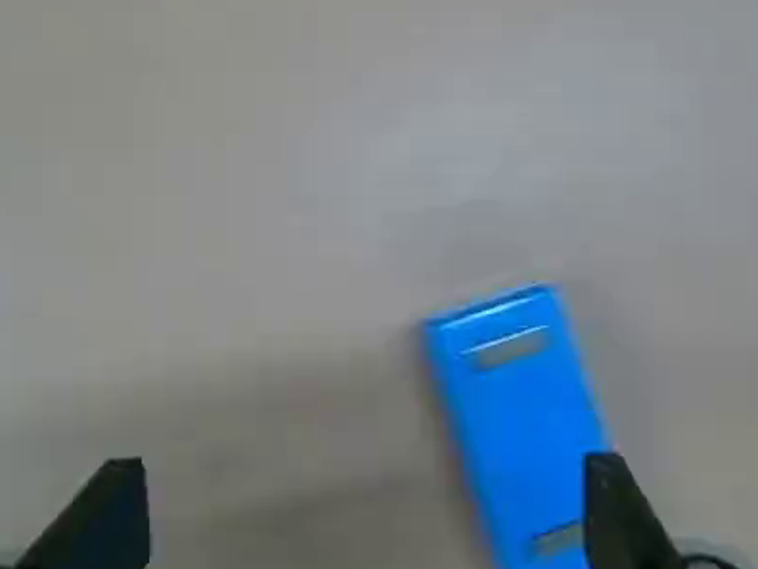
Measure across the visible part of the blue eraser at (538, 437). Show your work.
Actual span ≈ 5.3 cm
Edge pixels: (464, 462), (597, 419)
Span in the image = √((597 - 464)² + (462 - 419)²) = 140 px
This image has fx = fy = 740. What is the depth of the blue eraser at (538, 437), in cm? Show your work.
Distance from the camera = focal length × actual span / span in the image = 740 × 5.3 / 140 = 28.0 cm
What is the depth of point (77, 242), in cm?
31.6
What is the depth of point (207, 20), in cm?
32.5
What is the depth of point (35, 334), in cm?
31.3
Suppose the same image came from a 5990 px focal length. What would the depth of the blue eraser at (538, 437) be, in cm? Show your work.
Distance from the camera = focal length × actual span / span in the image = 5990 × 5.3 / 140 = 226.8 cm
